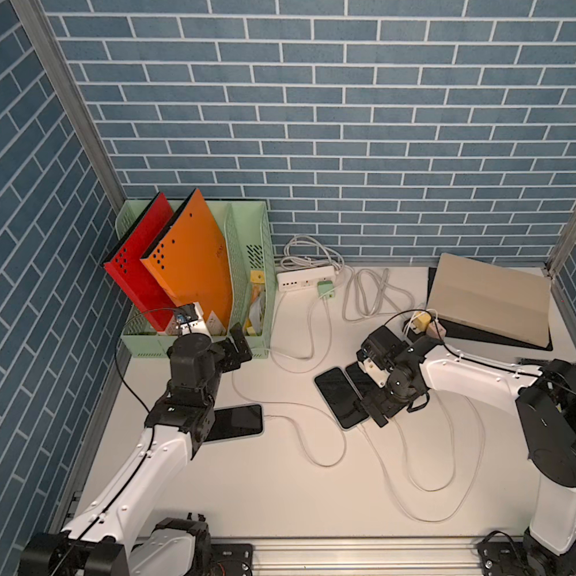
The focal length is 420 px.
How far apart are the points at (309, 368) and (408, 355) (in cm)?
37.6
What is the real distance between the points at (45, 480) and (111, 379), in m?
0.277
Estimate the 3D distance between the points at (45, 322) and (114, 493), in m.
0.499
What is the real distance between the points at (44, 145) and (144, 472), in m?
0.679
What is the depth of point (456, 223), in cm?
116.0
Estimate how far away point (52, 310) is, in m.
0.838
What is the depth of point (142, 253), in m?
0.822
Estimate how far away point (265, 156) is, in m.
1.017
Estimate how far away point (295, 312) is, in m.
1.131
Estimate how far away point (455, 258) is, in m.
1.237
